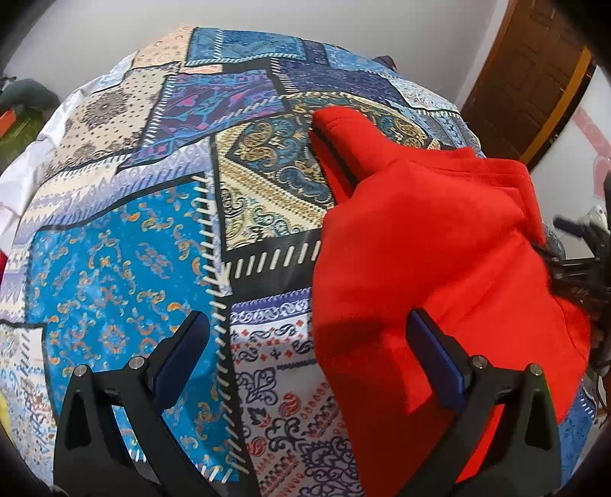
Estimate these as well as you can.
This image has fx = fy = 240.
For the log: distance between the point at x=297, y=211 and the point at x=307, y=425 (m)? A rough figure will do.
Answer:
About 0.15 meters.
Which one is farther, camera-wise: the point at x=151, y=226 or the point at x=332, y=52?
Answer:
The farther one is the point at x=332, y=52.
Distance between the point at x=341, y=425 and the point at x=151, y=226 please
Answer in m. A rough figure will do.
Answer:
Roughly 0.22 meters in a straight line.
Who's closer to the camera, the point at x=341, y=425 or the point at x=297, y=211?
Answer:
The point at x=341, y=425.
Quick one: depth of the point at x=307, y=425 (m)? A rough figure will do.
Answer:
Close to 0.12 meters.
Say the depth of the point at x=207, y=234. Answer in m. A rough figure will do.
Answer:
Roughly 0.18 meters.
